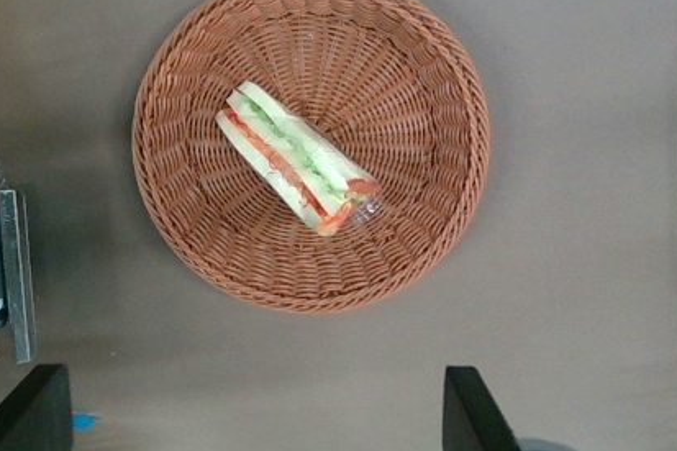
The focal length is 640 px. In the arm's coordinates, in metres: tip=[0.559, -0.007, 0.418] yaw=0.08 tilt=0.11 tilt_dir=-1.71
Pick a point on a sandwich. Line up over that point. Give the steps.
Sandwich: at (297, 159)
Where the gripper would land: (301, 119)
Gap right in the picture ≈ -0.003 m
Gap up in the picture ≈ -0.025 m
Picture right, in the arm's axes = (cos(yaw), sin(yaw)) = (cos(0.08), sin(0.08)) = (0.997, 0.080)
Picture up, in the arm's axes = (-sin(yaw), cos(yaw)) = (-0.080, 0.997)
Move = gap right * picture right + gap up * picture up = -0.003 * (0.997, 0.080) + (-0.025) * (-0.080, 0.997) = (-0.001, -0.025) m
New position = tip + move = (0.559, -0.007) + (-0.001, -0.025) = (0.558, -0.032) m
Length of the move = sqrt((-0.001)^2 + (-0.025)^2) = 0.025 m
Already lined up (within 0.02 m)? 0.025 >= 0.02, so no
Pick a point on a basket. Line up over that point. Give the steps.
Basket: at (436, 214)
Where the gripper would land: (301, 119)
Gap right in the picture ≈ 0.115 m
Gap up in the picture ≈ -0.089 m
Picture right, in the arm's axes = (cos(yaw), sin(yaw)) = (cos(0.08), sin(0.08)) = (0.997, 0.080)
Picture up, in the arm's axes = (-sin(yaw), cos(yaw)) = (-0.080, 0.997)
Move = gap right * picture right + gap up * picture up = 0.115 * (0.997, 0.080) + (-0.089) * (-0.080, 0.997) = (0.122, -0.080) m
New position = tip + move = (0.559, -0.007) + (0.122, -0.080) = (0.681, -0.087) m
Length of the move = sqrt(0.122^2 + (-0.080)^2) = 0.146 m
Already lined up (within 0.02 m)? 0.146 >= 0.02, so no
